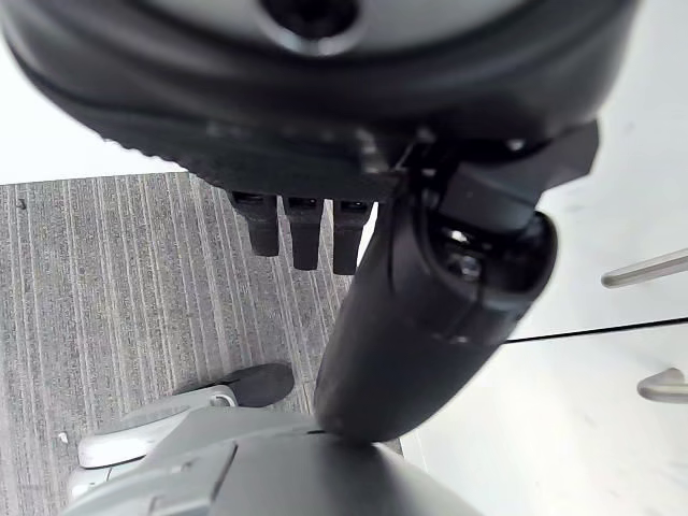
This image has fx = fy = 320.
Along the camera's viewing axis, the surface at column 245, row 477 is 92 millimetres out.
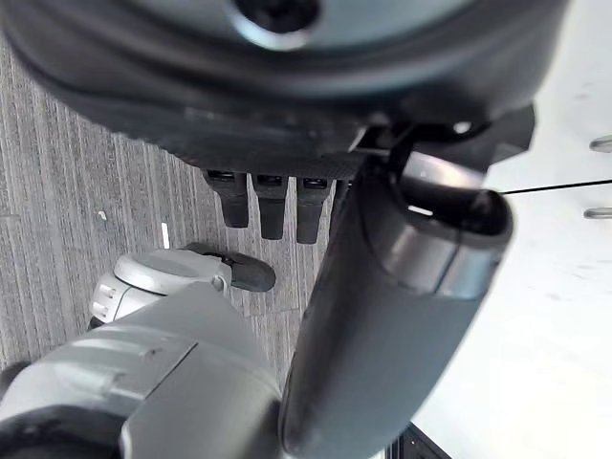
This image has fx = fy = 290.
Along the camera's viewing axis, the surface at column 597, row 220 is 273 millimetres out.
